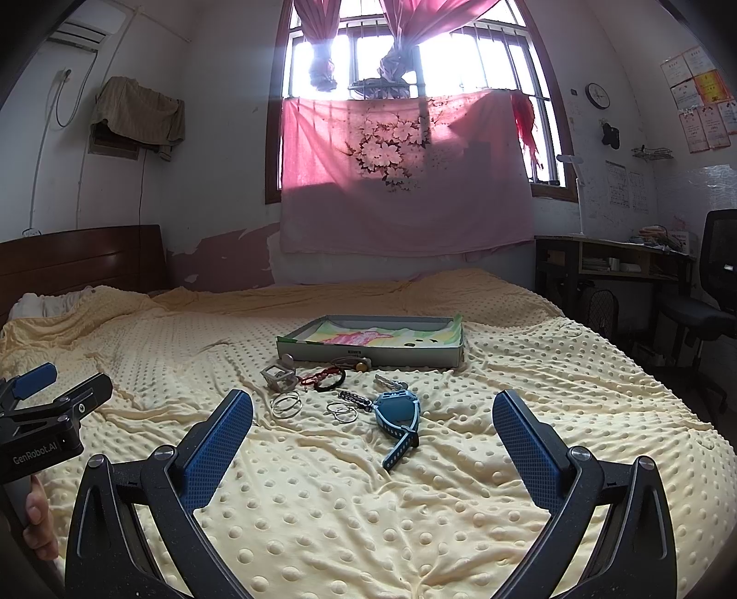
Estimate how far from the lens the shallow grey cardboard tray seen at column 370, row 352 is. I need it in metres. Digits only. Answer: 0.478
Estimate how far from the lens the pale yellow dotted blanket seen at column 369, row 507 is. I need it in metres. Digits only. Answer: 0.192
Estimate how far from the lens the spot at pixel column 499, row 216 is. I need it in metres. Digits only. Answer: 1.259
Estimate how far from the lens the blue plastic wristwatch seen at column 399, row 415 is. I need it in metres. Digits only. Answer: 0.326
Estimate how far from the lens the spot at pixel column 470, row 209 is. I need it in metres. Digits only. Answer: 1.287
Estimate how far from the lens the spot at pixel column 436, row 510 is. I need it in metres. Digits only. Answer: 0.188
